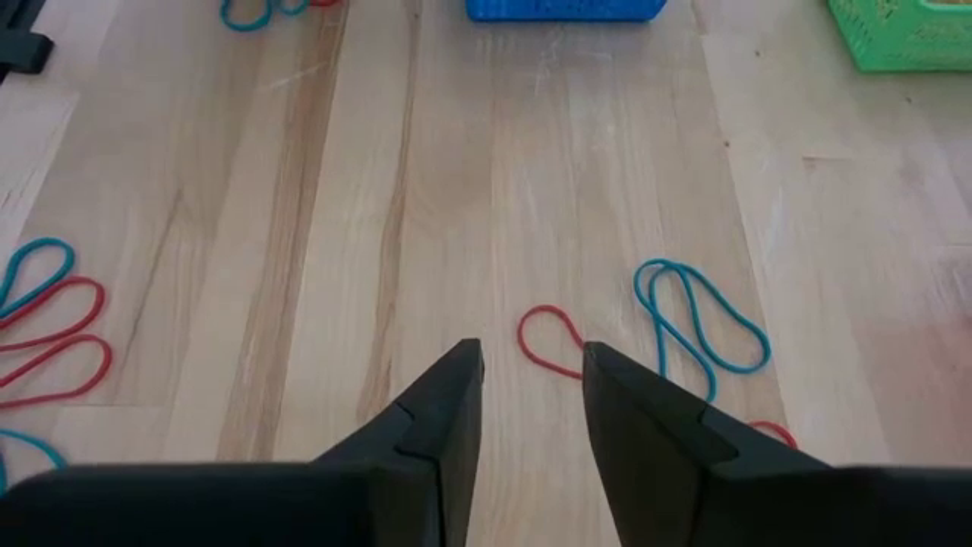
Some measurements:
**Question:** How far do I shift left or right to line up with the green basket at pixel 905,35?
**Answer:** 9.4 inches right.

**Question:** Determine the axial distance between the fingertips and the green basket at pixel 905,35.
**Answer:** About 9.0 inches.

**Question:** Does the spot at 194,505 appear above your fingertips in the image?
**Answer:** No.

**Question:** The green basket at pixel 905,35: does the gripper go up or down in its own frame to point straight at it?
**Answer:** Up.

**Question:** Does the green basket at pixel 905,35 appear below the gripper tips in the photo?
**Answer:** No.

